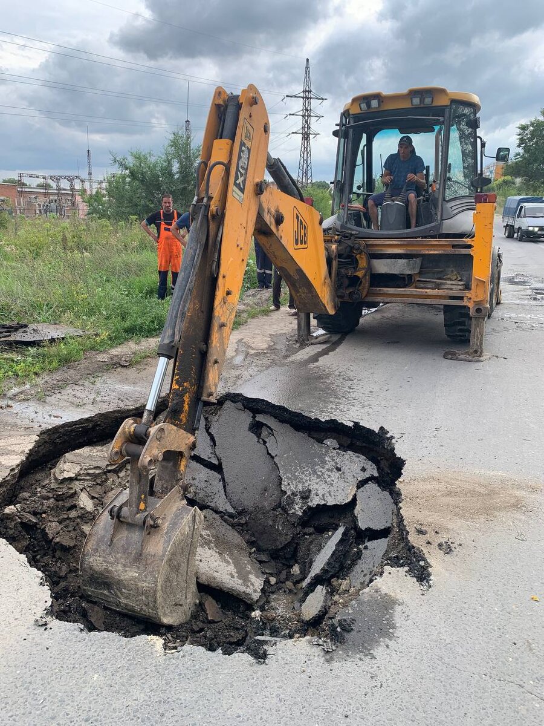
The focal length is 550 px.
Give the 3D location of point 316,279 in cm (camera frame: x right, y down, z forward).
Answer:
(46, -87, 573)

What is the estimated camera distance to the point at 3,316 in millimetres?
7480

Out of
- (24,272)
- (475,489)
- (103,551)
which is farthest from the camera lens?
(24,272)

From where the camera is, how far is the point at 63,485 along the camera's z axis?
3625 millimetres

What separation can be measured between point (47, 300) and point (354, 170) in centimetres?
478

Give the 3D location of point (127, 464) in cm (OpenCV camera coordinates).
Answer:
(-104, 73, 395)

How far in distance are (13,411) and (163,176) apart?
16.0 meters

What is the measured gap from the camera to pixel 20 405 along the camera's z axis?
5055 mm

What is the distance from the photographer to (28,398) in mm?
5234

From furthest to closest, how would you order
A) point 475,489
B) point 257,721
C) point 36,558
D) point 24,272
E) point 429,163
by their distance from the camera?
point 24,272 → point 429,163 → point 475,489 → point 36,558 → point 257,721

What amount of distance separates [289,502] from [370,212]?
4797 mm

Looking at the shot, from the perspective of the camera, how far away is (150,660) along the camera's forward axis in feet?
7.52

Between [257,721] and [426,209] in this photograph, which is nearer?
[257,721]

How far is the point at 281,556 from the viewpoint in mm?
3475

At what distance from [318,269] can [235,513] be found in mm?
2943

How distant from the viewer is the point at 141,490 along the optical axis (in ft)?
8.03

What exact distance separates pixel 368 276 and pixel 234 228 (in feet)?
12.8

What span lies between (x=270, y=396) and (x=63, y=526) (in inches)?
94.1

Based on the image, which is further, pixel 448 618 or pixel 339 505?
pixel 339 505

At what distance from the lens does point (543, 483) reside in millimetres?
3768

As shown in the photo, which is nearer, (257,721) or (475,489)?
(257,721)

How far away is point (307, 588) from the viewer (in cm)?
310

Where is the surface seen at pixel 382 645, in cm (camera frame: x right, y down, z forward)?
(48, 122, 239)
